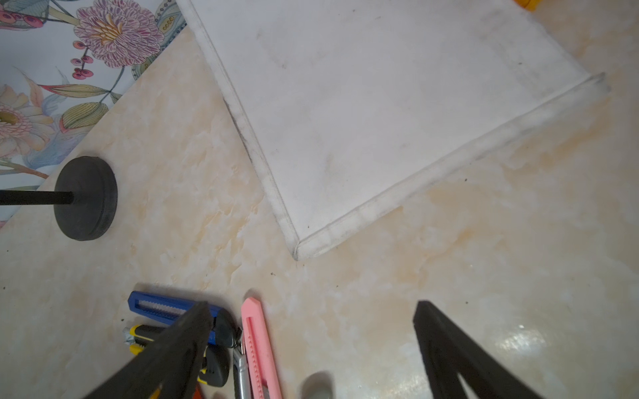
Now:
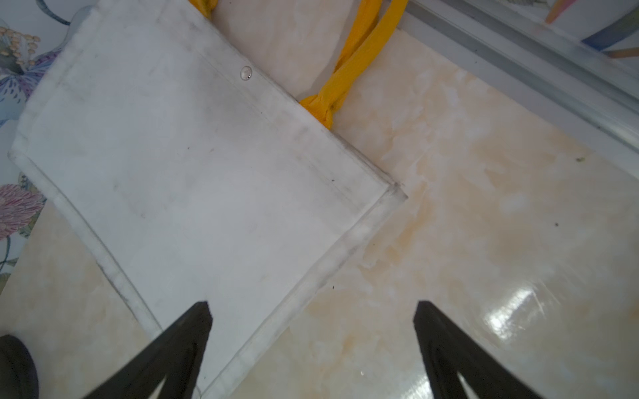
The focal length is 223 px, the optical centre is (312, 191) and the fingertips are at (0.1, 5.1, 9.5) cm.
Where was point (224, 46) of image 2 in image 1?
out of view
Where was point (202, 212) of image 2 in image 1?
[350, 74]
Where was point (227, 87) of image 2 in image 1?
out of view
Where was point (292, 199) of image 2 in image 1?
[462, 76]
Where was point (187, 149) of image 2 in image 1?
[351, 11]
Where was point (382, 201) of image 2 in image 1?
[577, 89]
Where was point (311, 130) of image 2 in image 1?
[506, 13]
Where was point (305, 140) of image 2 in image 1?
[495, 22]
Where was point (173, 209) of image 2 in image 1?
[318, 65]
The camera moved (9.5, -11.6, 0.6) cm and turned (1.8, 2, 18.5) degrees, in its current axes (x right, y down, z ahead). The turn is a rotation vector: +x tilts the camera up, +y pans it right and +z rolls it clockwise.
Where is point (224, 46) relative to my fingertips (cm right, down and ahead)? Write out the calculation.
Match in image 1: out of view, so can't triangulate
Estimated depth: about 19.7 cm
Right of the camera: about -7.7 cm
Down from the camera: about -12.0 cm
Offset = (right, down, depth) - fingertips = (-7.7, -12.0, 19.7) - (0.1, 5.1, 9.5) = (-7.8, -17.1, 10.2) cm
Between the fingers? no
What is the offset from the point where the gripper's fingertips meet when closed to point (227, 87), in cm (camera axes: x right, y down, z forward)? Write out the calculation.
Match in image 1: out of view, so can't triangulate
Estimated depth: about 19.9 cm
Right of the camera: about -7.5 cm
Down from the camera: about -8.6 cm
Offset = (right, down, depth) - fingertips = (-7.5, -8.6, 19.9) - (0.1, 5.1, 9.5) = (-7.6, -13.7, 10.4) cm
Between the fingers? no
